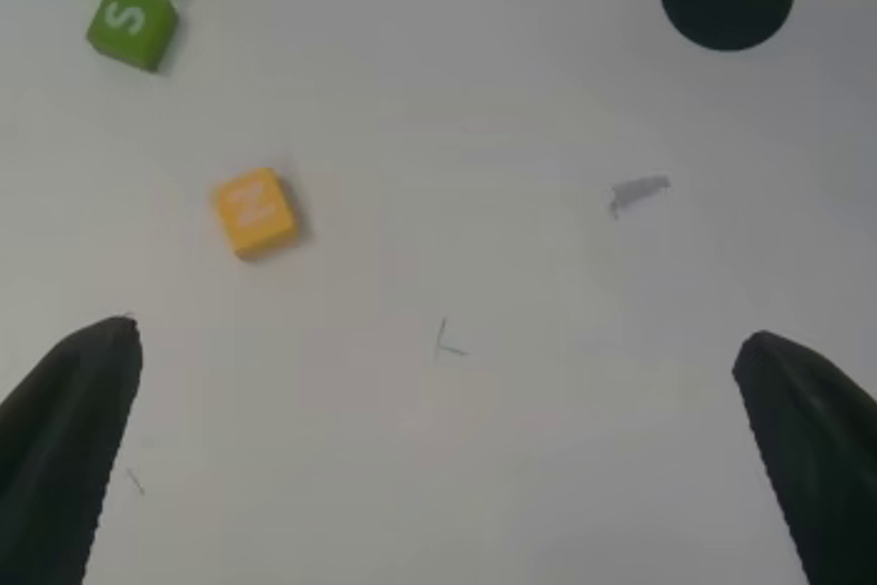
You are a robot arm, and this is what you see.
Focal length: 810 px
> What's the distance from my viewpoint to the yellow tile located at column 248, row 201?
~13.5in
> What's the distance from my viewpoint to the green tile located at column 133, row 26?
~13.9in
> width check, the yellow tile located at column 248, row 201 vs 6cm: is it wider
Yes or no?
no
